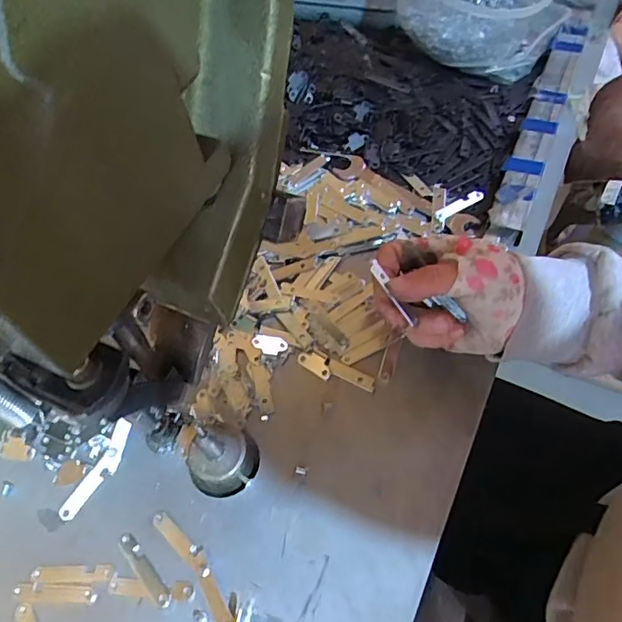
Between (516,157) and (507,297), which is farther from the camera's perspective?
(516,157)

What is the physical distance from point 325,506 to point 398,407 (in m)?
0.085

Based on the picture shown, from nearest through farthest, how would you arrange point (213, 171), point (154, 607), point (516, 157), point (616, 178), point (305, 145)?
point (213, 171), point (154, 607), point (516, 157), point (305, 145), point (616, 178)

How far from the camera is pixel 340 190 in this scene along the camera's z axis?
0.493 metres

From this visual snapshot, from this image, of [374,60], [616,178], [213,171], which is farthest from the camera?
[616,178]

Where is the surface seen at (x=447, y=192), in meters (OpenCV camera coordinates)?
(0.121, -0.106, 0.481)

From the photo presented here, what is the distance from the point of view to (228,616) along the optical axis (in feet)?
1.049

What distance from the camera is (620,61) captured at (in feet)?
5.444

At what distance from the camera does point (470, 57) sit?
1.804ft

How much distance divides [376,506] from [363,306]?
0.499 feet

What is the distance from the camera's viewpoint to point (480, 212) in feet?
1.527

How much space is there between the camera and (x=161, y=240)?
0.569ft

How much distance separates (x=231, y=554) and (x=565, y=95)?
49.2cm

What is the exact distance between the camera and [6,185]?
0.119 m

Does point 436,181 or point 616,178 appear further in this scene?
point 616,178

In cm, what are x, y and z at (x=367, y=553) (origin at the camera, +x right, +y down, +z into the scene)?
(3.5, 14.8, 33.1)

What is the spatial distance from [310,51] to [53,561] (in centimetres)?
54.1

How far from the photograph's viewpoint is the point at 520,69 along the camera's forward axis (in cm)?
56.6

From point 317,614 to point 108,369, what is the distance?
0.713 feet

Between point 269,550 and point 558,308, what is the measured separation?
0.798 ft

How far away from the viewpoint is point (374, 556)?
32.9cm

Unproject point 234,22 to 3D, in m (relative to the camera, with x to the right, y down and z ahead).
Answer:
(-0.027, -0.103, 0.193)

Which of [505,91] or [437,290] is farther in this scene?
[505,91]
